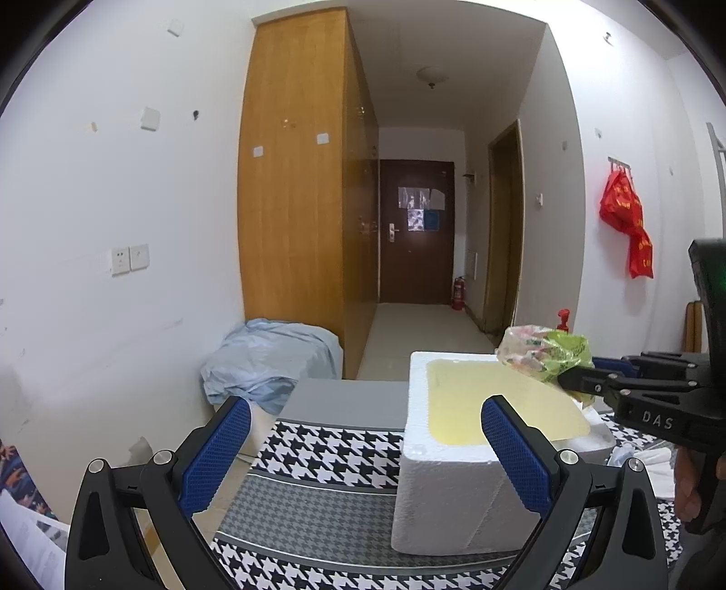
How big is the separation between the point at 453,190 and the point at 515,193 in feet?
5.156

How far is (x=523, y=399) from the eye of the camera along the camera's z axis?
28.8 cm

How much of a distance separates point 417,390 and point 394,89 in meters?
3.041

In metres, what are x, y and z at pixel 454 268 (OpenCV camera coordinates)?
(1.252, -0.655, 3.750)

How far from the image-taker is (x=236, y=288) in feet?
4.631

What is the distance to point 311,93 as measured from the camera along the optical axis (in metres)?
1.106

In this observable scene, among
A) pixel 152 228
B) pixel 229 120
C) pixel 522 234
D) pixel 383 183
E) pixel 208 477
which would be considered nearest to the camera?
pixel 208 477

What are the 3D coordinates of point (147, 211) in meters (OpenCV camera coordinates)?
(-0.781, -0.372, 0.723)

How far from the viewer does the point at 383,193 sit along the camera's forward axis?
140.34 inches

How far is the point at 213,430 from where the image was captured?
0.080m

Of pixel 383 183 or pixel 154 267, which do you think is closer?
pixel 154 267

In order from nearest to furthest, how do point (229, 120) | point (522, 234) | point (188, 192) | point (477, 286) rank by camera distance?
point (188, 192) → point (229, 120) → point (522, 234) → point (477, 286)

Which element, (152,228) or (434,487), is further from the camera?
(152,228)

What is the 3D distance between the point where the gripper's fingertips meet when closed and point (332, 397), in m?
0.401

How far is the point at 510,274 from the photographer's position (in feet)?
7.687

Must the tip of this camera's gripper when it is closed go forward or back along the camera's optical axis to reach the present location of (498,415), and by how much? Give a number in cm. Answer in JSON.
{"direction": "back", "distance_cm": 3.8}

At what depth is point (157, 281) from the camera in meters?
0.825

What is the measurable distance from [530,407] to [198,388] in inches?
49.90

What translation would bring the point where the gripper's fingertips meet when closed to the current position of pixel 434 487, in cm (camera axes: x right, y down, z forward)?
(4.8, 8.5, 3.3)

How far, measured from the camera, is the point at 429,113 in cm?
271.9

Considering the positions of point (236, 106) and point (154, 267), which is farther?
point (236, 106)

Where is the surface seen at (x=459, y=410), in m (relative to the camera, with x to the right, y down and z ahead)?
(0.116, 0.118, 0.317)

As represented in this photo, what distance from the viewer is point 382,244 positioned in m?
3.775

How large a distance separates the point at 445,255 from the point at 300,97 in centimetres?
299.5

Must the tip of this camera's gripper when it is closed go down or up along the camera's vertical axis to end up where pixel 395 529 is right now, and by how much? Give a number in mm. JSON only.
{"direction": "down", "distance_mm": 153}

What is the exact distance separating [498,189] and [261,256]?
232.2cm

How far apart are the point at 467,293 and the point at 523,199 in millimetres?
1886
